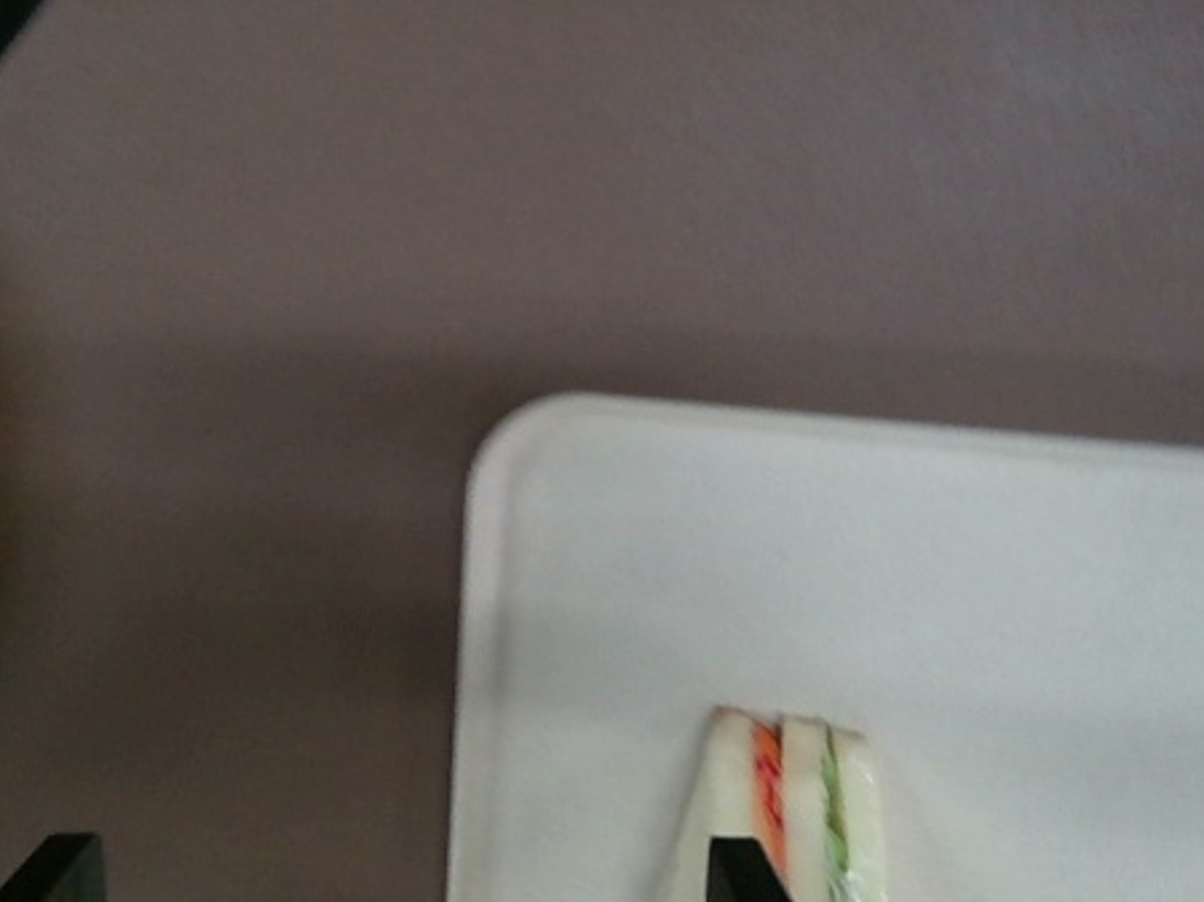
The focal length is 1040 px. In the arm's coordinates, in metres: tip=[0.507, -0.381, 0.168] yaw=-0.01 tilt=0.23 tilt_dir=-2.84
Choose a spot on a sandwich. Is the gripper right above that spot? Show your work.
Sandwich: at (806, 820)
Going straight down, the gripper lands at: (563, 564)
Offset right in the image ≈ 0.076 m
Offset up in the image ≈ -0.073 m
Image right, in the arm's axes = (cos(yaw), sin(yaw)) = (cos(-0.01), sin(-0.01)) = (1.000, -0.010)
Image up, in the arm's axes = (-sin(yaw), cos(yaw)) = (0.010, 1.000)
Move = offset right * image right + offset up * image up = 0.076 * (1.000, -0.010) + (-0.073) * (0.010, 1.000) = (0.075, -0.074) m
Goal = tip + move = (0.507, -0.381) + (0.075, -0.074) = (0.582, -0.455) m
Length of the move = sqrt(0.075^2 + (-0.074)^2) = 0.105 m
Lined up (within 0.02 m)? 0.105 >= 0.02, so no
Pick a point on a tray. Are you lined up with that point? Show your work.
Tray: at (1127, 638)
Going straight down, the gripper lands at: (563, 564)
Offset right in the image ≈ 0.160 m
Offset up in the image ≈ -0.013 m
Image right, in the arm's axes = (cos(yaw), sin(yaw)) = (cos(-0.01), sin(-0.01)) = (1.000, -0.010)
Image up, in the arm's axes = (-sin(yaw), cos(yaw)) = (0.010, 1.000)
Move = offset right * image right + offset up * image up = 0.160 * (1.000, -0.010) + (-0.013) * (0.010, 1.000) = (0.160, -0.015) m
Goal = tip + move = (0.507, -0.381) + (0.160, -0.015) = (0.667, -0.396) m
Length of the move = sqrt(0.160^2 + (-0.015)^2) = 0.161 m
Lined up (within 0.02 m)? 0.161 >= 0.02, so no
